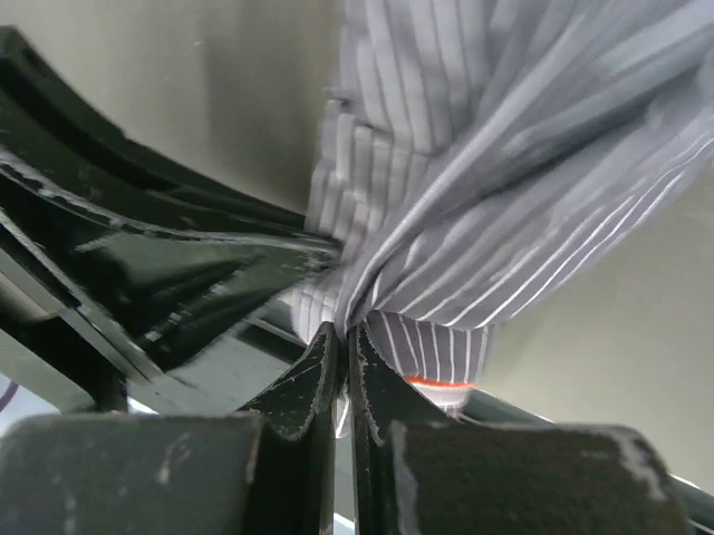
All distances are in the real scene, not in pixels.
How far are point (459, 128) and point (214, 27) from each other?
0.101 metres

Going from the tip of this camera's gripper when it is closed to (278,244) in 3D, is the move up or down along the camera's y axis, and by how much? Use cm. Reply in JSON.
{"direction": "up", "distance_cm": 2.9}

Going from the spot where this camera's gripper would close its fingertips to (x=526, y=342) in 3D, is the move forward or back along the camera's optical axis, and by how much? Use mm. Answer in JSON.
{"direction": "forward", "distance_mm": 28}

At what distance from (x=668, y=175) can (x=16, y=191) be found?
0.161 m

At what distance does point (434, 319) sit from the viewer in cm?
15.3

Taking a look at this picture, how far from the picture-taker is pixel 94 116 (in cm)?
12.8

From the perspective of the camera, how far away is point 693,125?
10.5cm

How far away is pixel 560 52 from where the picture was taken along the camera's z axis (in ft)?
0.361

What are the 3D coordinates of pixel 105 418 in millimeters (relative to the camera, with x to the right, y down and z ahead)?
(-20, 12, 34)

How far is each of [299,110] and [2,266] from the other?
10.7 cm

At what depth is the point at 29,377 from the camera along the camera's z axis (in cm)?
12.0

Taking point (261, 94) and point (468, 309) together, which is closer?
point (468, 309)

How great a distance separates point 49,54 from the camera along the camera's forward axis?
19.6 cm

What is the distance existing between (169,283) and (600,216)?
5.31 inches

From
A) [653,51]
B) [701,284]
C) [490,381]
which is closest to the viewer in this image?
[653,51]

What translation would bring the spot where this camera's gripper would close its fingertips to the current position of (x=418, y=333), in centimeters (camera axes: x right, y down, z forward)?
(2.6, 0.2, 0.7)

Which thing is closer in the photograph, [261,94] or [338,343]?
[338,343]

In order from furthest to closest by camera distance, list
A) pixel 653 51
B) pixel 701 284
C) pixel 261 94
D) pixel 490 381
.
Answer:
pixel 490 381 → pixel 261 94 → pixel 701 284 → pixel 653 51

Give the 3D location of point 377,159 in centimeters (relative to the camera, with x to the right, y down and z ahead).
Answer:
(0.7, -3.7, 14.6)

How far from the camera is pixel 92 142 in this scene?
4.75 inches

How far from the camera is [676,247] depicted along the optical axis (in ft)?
0.454

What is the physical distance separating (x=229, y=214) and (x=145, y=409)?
0.829 feet

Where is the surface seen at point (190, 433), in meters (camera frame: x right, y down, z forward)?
(-0.013, 0.012, 0.033)

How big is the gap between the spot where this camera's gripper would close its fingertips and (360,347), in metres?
0.033

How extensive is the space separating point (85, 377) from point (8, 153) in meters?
0.074

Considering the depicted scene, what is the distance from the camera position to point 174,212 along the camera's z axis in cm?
12.7

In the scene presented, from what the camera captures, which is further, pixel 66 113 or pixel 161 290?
pixel 161 290
